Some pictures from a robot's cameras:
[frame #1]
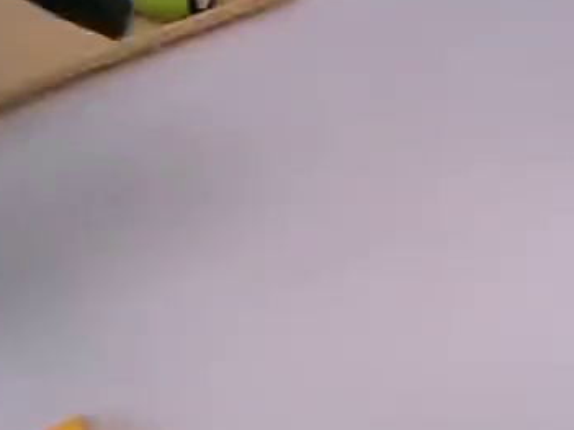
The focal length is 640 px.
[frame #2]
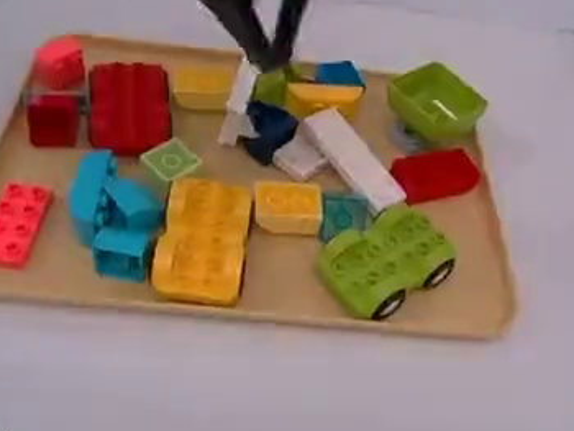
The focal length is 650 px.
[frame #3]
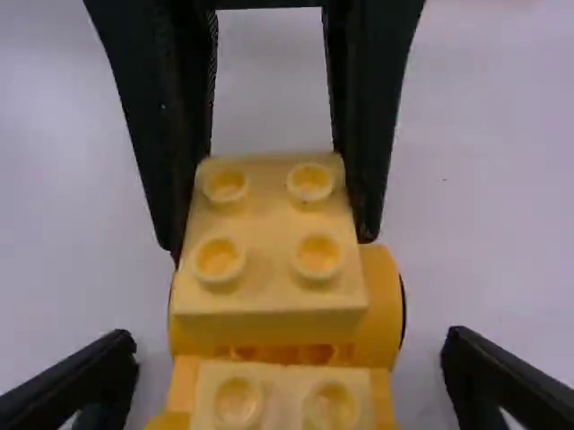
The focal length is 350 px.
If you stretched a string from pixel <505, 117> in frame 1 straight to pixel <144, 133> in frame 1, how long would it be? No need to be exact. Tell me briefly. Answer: Roughly 8 inches.
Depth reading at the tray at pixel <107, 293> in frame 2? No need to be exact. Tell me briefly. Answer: 16 inches or so.
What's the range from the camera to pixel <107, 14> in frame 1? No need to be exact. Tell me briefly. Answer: About 8 inches from the camera.
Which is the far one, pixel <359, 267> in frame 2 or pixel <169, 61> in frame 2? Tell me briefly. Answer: Pixel <169, 61> in frame 2 lies farther out.
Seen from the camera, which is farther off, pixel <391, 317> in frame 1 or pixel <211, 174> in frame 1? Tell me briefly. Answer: It's pixel <211, 174> in frame 1.
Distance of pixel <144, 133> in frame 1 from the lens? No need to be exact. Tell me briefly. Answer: Pixel <144, 133> in frame 1 sits about 14 inches away.
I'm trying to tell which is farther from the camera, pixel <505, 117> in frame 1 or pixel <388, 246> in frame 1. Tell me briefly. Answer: Pixel <505, 117> in frame 1, by depth.
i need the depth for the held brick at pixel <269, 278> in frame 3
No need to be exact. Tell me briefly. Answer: That's 2 inches.
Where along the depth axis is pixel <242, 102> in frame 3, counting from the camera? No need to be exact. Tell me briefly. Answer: Close to 7 inches.
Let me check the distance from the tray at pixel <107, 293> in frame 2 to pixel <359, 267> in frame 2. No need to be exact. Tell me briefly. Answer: roughly 7 inches
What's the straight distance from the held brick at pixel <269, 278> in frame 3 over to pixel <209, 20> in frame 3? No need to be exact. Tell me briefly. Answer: About 3 inches.
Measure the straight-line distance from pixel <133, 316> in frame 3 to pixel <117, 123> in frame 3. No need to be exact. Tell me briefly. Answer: That's roughly 4 inches.
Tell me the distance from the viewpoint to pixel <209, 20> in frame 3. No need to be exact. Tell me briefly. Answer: I'd estimate 4 inches.
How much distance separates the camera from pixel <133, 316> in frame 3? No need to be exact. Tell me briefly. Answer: Close to 4 inches.
